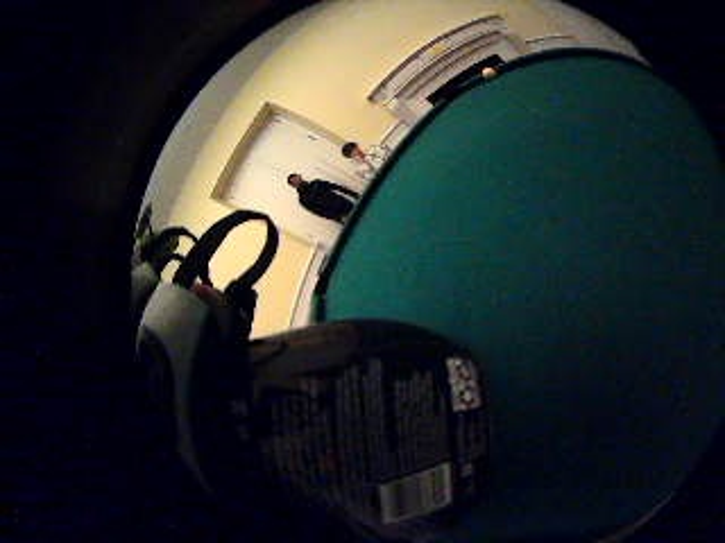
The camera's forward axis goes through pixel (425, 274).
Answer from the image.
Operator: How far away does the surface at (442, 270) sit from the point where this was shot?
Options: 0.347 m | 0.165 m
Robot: 0.165 m
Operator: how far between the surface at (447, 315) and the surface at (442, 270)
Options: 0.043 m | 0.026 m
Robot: 0.043 m
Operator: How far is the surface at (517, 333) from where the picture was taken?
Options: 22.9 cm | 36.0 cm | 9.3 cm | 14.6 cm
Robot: 9.3 cm
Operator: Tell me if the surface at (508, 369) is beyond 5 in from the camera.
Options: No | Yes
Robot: No
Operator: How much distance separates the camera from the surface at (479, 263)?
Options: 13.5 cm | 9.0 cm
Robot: 13.5 cm
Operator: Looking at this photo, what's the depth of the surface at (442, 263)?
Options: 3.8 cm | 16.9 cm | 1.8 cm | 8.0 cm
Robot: 16.9 cm
